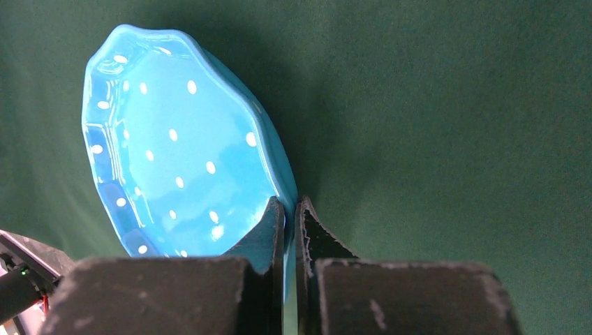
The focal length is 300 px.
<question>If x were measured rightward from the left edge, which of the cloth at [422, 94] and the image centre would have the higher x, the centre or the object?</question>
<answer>the object</answer>
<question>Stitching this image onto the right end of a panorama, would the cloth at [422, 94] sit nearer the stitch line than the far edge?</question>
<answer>no</answer>
